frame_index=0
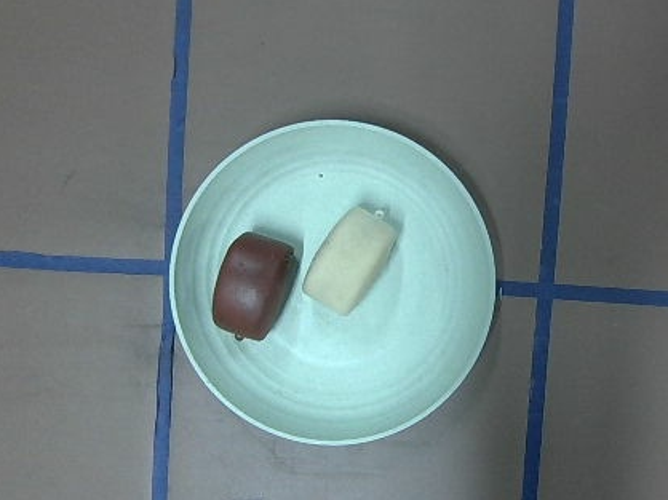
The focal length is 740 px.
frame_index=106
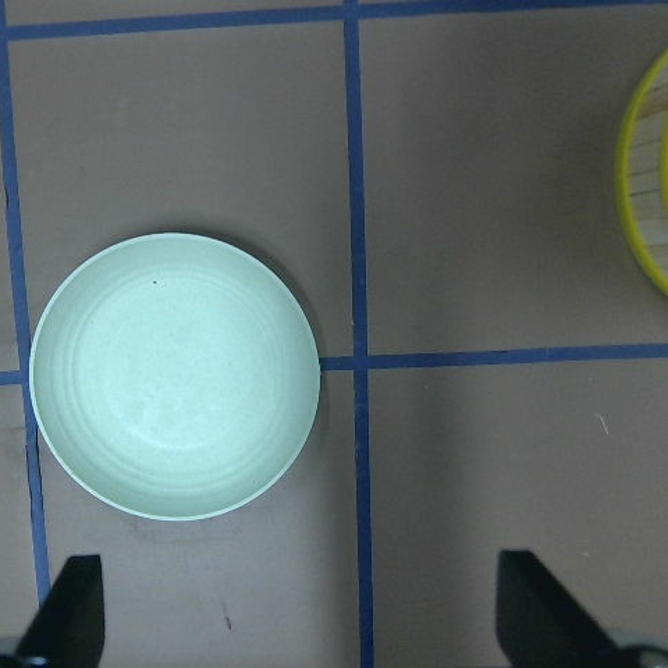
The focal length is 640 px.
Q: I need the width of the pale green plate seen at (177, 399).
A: Roughly 20.2 cm.
